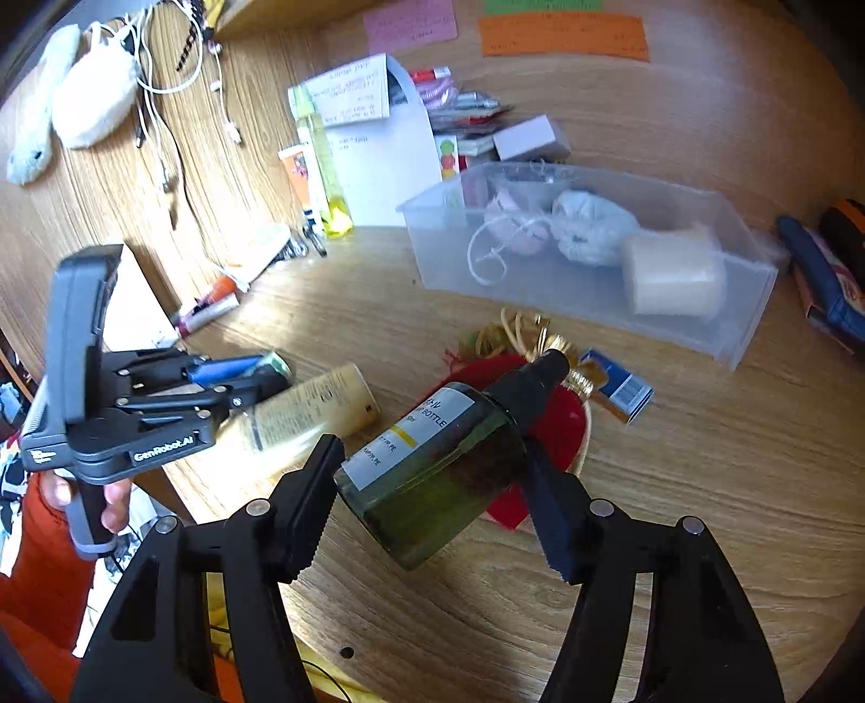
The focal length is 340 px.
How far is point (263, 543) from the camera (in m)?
0.06
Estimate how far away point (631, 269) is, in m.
0.17
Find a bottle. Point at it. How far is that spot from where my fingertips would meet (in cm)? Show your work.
Where the fingertips would meet: at (430, 451), depth ≈ 12.9 cm
Bottle: at (416, 486), depth ≈ 8.4 cm
Ahead = object depth - fingertip depth = 8.4 - 12.9 = -4.5 cm
Right of the fingertips ≈ -0.4 cm
Down from the fingertips ≈ -0.3 cm
Straight-line distance = √(ahead² + right² + down²) = √((-4.5)² + (-0.4)² + (-0.3)²) = 4.5 cm
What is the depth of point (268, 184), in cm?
38.3
